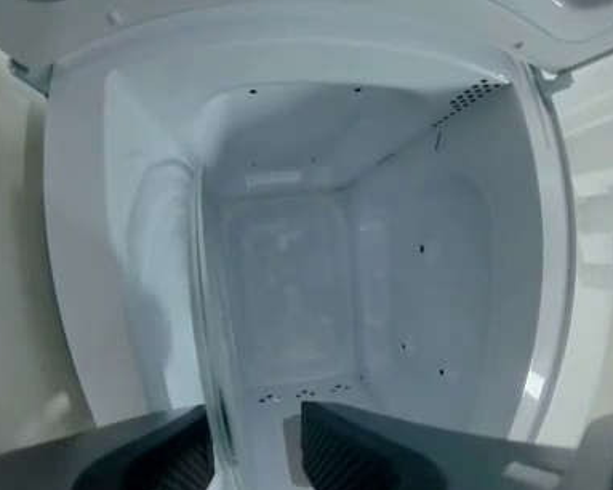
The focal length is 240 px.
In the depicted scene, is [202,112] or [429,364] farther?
[429,364]

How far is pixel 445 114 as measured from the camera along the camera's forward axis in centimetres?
13.4

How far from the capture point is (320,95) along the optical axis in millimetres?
133

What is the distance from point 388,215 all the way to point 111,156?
24.4 centimetres

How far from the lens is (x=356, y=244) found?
331mm

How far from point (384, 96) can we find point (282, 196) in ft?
0.697

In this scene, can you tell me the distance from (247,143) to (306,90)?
0.242 ft

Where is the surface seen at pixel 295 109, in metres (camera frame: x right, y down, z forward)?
(-0.005, -0.085, 0.147)

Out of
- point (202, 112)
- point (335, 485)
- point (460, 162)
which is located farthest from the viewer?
point (460, 162)

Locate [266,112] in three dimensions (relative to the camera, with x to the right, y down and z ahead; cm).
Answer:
(-2.3, -8.3, 14.4)

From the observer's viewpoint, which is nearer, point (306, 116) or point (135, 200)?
point (135, 200)

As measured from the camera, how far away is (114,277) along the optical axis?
60mm

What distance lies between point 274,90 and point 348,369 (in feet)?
1.183

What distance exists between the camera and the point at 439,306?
19.2cm

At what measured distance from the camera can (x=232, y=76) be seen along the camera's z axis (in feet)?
0.280

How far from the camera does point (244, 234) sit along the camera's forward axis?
0.325m

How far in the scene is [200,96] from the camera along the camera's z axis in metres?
0.092

